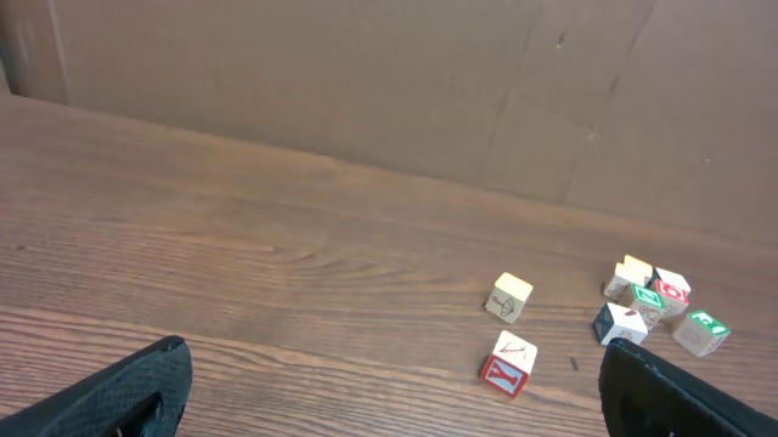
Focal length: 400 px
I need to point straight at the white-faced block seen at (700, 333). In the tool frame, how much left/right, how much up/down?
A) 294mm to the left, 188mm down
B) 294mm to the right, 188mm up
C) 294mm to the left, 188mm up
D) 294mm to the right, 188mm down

D

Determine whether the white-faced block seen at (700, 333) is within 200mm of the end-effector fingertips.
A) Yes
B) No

B

